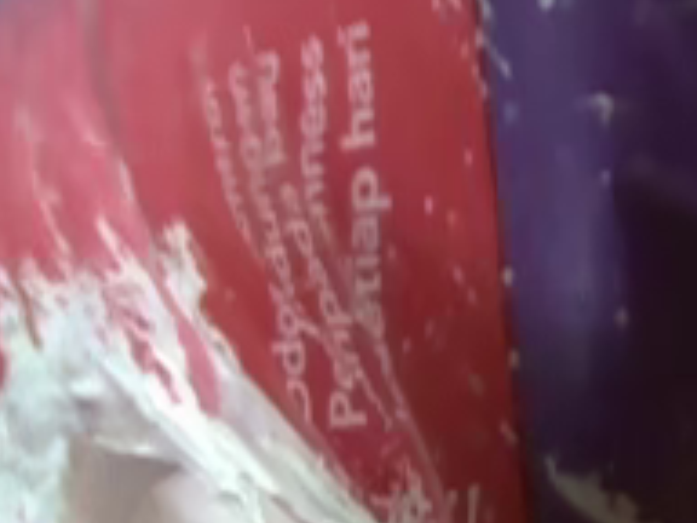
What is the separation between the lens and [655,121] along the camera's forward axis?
6.9cm

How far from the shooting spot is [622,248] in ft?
0.226

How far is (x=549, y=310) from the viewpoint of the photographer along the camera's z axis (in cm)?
7.1

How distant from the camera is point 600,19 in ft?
0.228

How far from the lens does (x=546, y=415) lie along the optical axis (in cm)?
7.1
